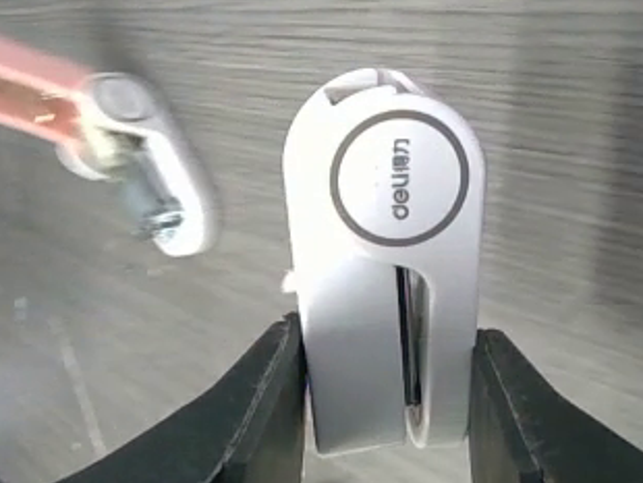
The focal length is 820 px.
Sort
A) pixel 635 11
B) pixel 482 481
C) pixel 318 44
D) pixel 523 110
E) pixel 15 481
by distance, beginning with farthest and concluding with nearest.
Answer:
pixel 15 481 → pixel 318 44 → pixel 523 110 → pixel 635 11 → pixel 482 481

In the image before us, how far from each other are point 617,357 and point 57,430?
1.018 feet

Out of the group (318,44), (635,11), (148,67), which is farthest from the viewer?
(148,67)

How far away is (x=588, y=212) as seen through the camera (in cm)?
16.4

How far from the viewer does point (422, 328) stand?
5.29 inches

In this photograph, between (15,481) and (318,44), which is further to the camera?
(15,481)

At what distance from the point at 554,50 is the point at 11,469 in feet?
1.324

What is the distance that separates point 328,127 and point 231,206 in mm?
145

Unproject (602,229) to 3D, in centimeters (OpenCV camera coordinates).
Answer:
(5.7, -0.3, 16.2)

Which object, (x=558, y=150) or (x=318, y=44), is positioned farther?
(x=318, y=44)

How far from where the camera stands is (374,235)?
0.123 m

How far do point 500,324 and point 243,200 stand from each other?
0.100 metres

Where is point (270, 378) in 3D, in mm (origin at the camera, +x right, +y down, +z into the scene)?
(-7, 19, 117)

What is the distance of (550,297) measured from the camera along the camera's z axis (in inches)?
6.84

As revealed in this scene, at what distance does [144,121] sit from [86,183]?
72mm

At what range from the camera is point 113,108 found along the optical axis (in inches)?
10.68

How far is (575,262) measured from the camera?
0.550 feet

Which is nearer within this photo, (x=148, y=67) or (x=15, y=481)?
(x=148, y=67)

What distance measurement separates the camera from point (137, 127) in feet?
0.890

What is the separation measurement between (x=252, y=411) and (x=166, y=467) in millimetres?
20

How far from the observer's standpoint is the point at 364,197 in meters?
0.121

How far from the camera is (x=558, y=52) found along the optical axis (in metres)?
0.163

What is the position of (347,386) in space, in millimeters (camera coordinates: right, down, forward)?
(5, 24, 138)
